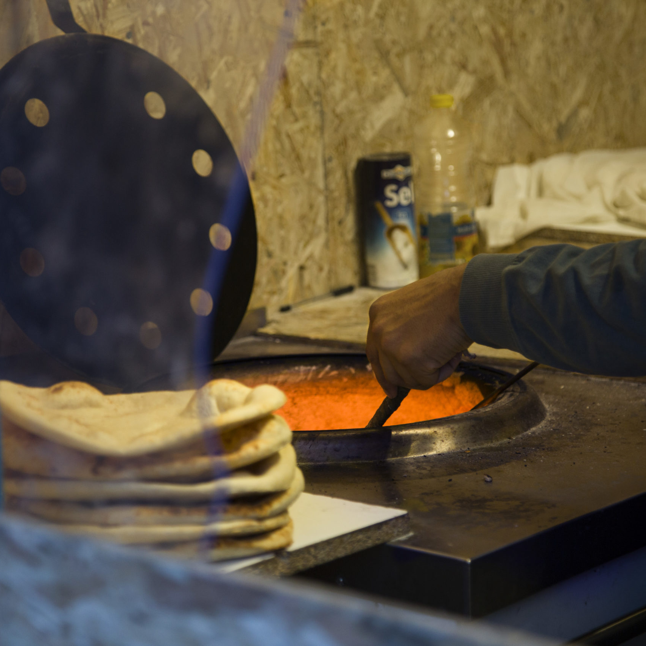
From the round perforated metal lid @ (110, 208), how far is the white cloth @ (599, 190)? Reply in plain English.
Just about 1.1 meters.

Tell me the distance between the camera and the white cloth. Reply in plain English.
Depth: 2.3 meters.

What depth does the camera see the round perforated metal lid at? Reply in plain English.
Around 1.5 meters.

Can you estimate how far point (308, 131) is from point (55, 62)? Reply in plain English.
Around 0.6 meters, point to point.

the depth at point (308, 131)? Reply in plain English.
It's roughly 2.0 meters from the lens.

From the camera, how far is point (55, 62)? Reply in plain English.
About 1.5 meters from the camera.

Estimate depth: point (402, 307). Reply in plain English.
1.4 meters from the camera.

